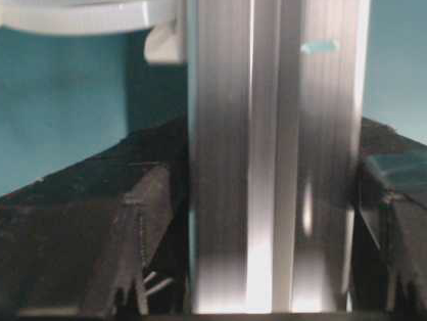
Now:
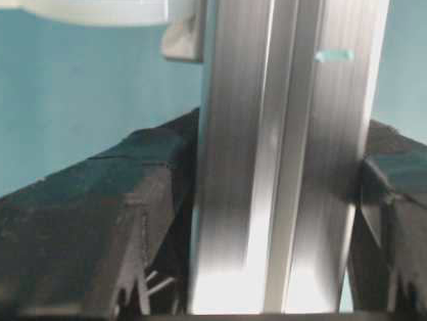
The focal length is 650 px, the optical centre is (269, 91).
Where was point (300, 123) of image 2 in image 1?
moved
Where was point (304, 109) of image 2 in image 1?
moved
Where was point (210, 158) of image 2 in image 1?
moved
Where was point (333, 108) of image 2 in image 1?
moved
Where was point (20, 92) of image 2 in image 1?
out of view
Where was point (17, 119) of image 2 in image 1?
out of view
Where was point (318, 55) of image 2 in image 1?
moved
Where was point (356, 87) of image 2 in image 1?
moved
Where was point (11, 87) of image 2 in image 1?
out of view
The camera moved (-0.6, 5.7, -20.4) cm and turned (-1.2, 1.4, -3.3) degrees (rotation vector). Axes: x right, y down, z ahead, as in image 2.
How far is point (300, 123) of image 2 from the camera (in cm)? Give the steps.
Match in image 1: it moved, so can't triangulate
Depth ≈ 11.5 cm
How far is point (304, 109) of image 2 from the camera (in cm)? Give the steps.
Match in image 1: it moved, so can't triangulate
Depth ≈ 11.4 cm
